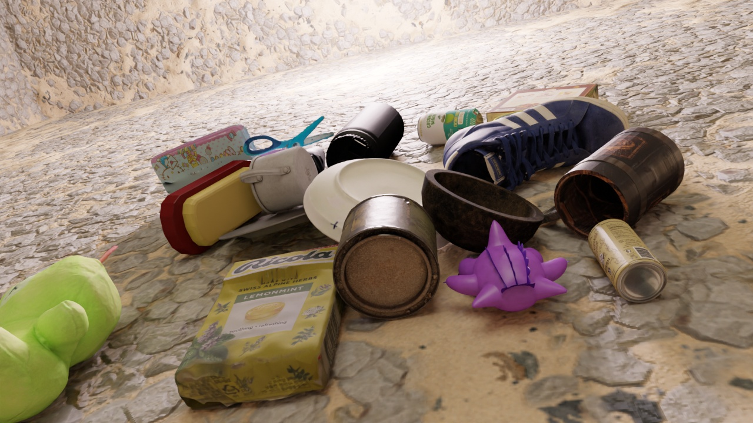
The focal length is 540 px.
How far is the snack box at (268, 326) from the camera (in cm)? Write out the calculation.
Edge pixels: (177, 369), (331, 369)
Actual size across the view ~ 13.5 cm
Apparent size = 331 - 177 = 154 px
Depth = focal length * actual size / apparent size = 540 * 13.5 / 154 = 47.3 cm
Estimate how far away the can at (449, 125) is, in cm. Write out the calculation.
Edge pixels: (417, 131), (483, 121)
Actual size across the view ~ 11.1 cm
Apparent size = sqrt((483 - 417)**2 + (131 - 121)**2) = 67 px
Depth = focal length * actual size / apparent size = 540 * 11.1 / 67 = 89.5 cm
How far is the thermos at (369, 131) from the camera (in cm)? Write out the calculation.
Edge pixels: (334, 136), (403, 135)
Actual size across the view ~ 10.8 cm
Apparent size = sqrt((403 - 334)**2 + (136 - 135)**2) = 69 px
Depth = focal length * actual size / apparent size = 540 * 10.8 / 69 = 84.5 cm
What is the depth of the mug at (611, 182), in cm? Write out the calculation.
Edge pixels: (565, 225), (674, 143)
Actual size across the view ~ 13.8 cm
Apparent size = sqrt((674 - 565)**2 + (225 - 143)**2) = 136 px
Depth = focal length * actual size / apparent size = 540 * 13.8 / 136 = 54.8 cm
